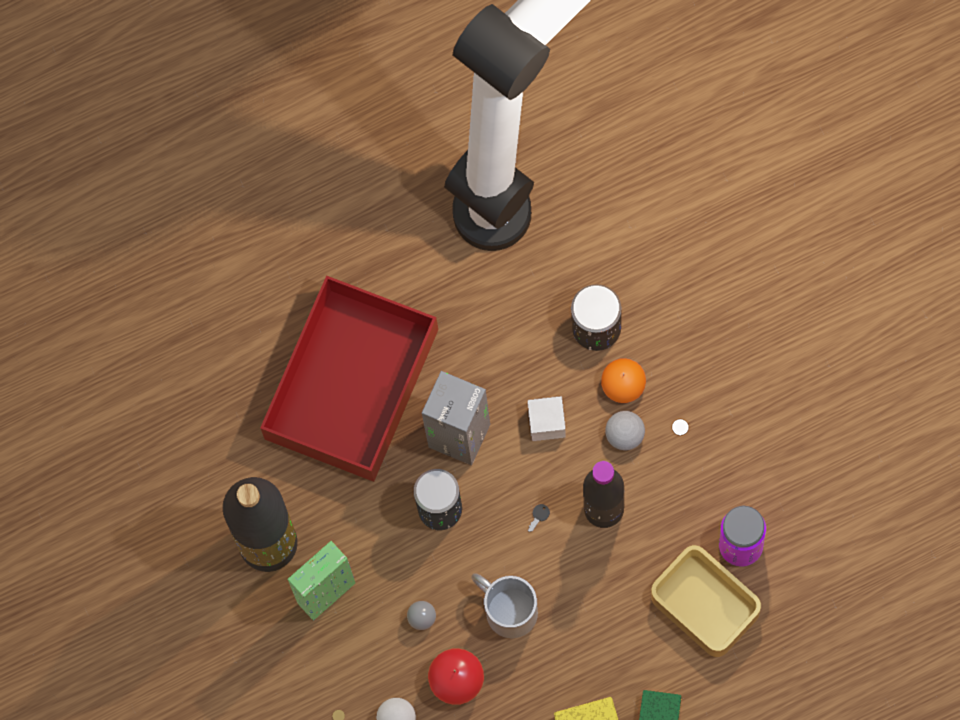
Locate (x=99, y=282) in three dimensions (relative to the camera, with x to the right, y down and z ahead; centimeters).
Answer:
(-57.7, -11.8, 564.1)

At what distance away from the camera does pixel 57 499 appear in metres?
5.553

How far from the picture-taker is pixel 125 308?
5629 mm

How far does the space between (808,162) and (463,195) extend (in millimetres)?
552

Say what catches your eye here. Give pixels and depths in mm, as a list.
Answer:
- cube [546,418]: 5507 mm
- ball [625,430]: 5489 mm

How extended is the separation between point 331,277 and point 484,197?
27.2cm

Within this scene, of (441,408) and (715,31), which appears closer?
(441,408)

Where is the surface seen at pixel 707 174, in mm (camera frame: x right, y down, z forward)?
(346, -282, 5651)

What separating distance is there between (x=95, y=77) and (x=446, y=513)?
90.9cm

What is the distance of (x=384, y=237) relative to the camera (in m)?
5.644

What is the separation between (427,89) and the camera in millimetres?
5705

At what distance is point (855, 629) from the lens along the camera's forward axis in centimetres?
545.5

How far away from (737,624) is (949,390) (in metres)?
0.478

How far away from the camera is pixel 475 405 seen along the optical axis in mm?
5356

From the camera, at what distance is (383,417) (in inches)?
219.09

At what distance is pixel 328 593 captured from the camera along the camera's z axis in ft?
17.790
